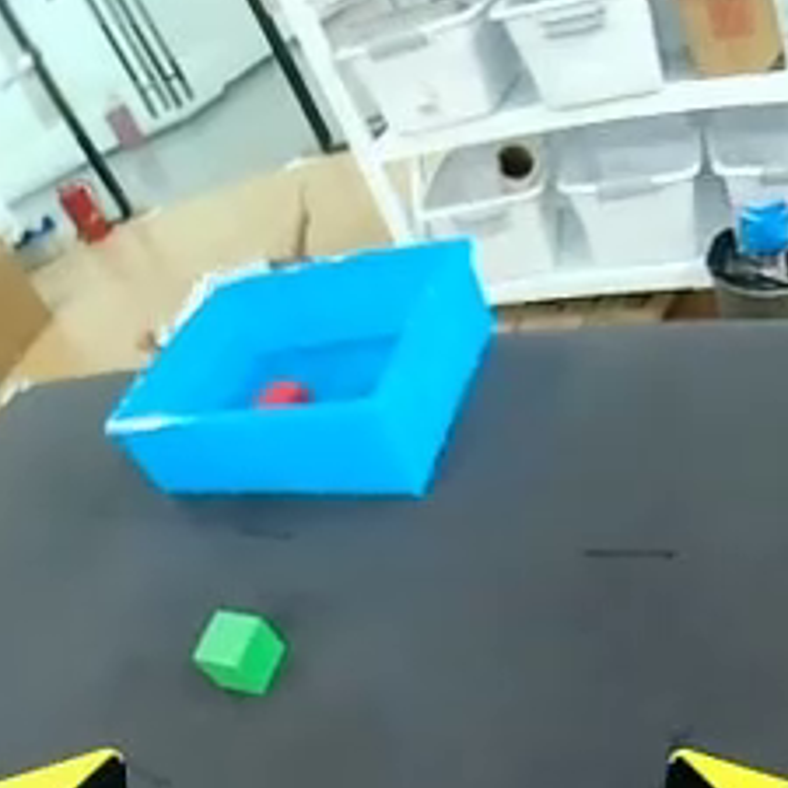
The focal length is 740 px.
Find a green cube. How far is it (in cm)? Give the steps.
Pixel: (243, 653)
Opposite edges: (201, 632), (279, 672)
Size in the image = √((279 - 201)² + (672 - 632)²) = 88 px
Real size ≈ 4.5 cm
Distance from the camera = focal length × real size / size in the image = 740 × 4.5 / 88 = 37.8 cm
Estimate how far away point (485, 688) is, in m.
0.321
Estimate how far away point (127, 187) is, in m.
3.860
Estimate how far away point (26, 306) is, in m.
3.198
